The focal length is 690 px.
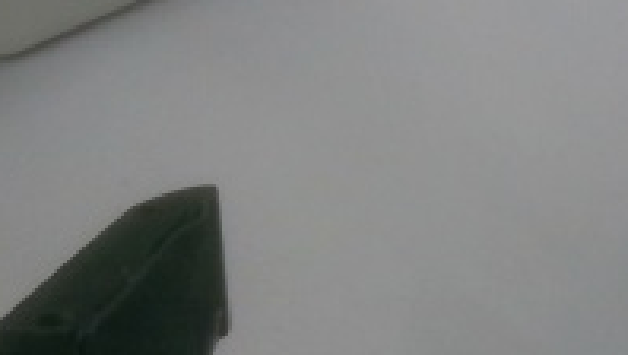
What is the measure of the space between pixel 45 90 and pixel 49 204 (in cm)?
8.0

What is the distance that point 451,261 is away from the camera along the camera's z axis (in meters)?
0.219

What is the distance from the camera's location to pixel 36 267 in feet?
0.845

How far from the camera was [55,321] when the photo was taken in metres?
0.069

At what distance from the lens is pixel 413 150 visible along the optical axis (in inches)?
10.16

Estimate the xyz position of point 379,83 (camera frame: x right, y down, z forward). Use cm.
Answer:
(2.8, -4.0, 29.2)

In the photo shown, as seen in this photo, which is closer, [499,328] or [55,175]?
[499,328]

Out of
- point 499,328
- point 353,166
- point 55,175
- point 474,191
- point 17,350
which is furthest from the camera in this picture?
point 55,175

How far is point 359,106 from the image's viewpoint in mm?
284

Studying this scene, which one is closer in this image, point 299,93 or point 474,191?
point 474,191

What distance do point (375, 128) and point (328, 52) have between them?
59mm

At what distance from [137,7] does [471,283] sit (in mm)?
249

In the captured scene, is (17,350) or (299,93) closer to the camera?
(17,350)

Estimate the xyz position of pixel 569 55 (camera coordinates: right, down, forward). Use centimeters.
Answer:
(10.8, -5.2, 28.0)

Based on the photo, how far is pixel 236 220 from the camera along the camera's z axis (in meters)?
0.253

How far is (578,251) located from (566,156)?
0.044m

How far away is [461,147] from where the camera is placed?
25.4 cm

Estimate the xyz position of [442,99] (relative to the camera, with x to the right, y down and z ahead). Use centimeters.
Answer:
(5.3, -3.1, 27.5)

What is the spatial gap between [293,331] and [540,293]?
76 millimetres

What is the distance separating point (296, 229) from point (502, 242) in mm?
71

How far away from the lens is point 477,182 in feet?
0.787

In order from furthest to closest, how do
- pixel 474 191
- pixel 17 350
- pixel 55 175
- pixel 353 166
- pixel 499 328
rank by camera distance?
1. pixel 55 175
2. pixel 353 166
3. pixel 474 191
4. pixel 499 328
5. pixel 17 350

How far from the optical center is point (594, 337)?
188 millimetres
